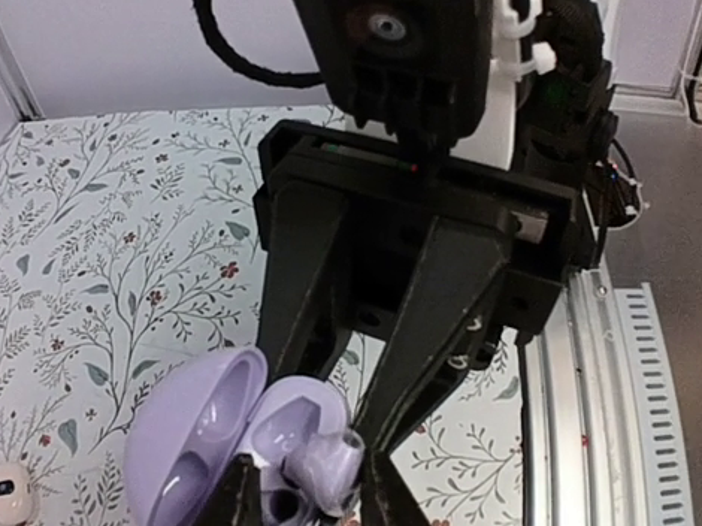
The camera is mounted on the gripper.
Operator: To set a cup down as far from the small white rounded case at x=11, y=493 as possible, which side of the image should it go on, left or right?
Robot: Right.
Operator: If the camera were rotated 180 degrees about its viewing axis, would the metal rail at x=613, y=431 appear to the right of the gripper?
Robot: No.
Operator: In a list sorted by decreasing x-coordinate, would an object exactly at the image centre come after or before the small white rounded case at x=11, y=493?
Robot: Before.
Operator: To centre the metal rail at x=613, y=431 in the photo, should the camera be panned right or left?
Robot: Right.
